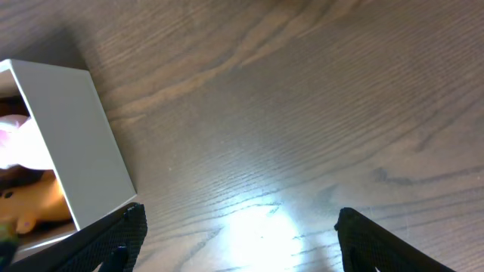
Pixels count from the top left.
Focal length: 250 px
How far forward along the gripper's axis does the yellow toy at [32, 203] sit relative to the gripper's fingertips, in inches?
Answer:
The yellow toy at [32, 203]: 6 in.
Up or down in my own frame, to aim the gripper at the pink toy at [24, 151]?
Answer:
You'd move down.
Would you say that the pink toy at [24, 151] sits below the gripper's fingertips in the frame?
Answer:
No.
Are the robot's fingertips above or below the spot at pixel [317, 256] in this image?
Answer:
The robot's fingertips appear above the spot at pixel [317, 256] in the image.
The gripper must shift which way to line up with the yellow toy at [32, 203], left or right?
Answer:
Left.
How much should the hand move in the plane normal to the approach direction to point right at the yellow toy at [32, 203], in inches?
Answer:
It's 10 in left and 5 in down.
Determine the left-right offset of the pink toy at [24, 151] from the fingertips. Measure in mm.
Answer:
Estimate: 225 mm left.
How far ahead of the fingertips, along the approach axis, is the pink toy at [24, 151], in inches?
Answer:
Around 6 in to go.
